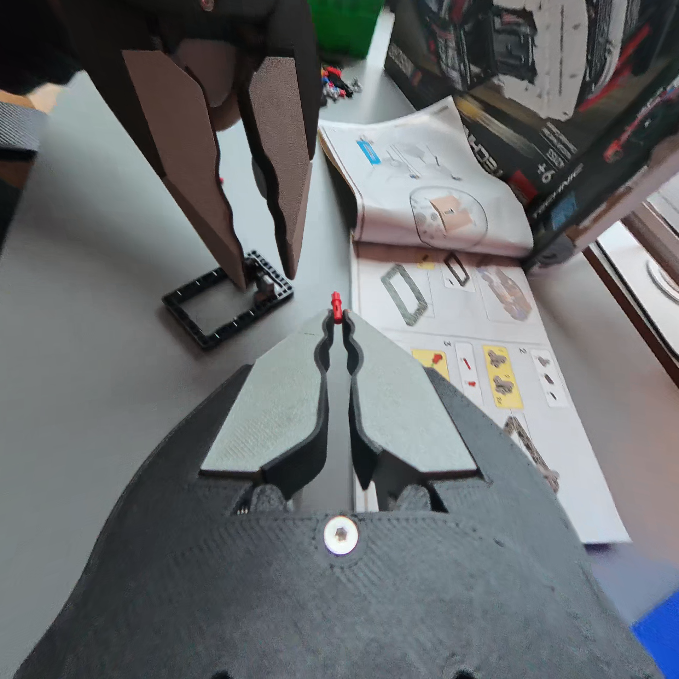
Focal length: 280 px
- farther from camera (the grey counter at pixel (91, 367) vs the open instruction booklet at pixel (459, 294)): The open instruction booklet.
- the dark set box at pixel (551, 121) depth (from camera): 28.2cm.
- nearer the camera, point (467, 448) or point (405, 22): Point (467, 448).
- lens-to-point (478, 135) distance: 35.7cm.
